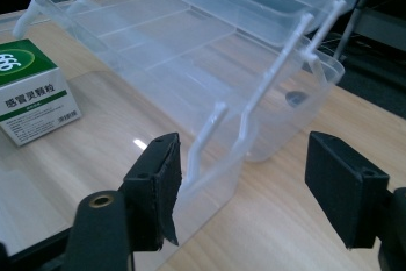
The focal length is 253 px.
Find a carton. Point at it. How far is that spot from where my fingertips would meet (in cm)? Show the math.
Where the fingertips would meet: pixel (243, 147), depth ≈ 11.2 cm
Carton: pixel (20, 80), depth ≈ 26.6 cm
Ahead = object depth − fingertip depth = 26.6 − 11.2 = 15.4 cm
Right of the fingertips ≈ -22.5 cm
Down from the fingertips ≈ -6.1 cm
Total distance = √(ahead² + right² + down²) = √(15.4² + (-22.5)² + (-6.1)²) = 27.9 cm
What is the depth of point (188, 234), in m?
0.248
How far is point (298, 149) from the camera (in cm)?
33.5
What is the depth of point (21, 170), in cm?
27.6
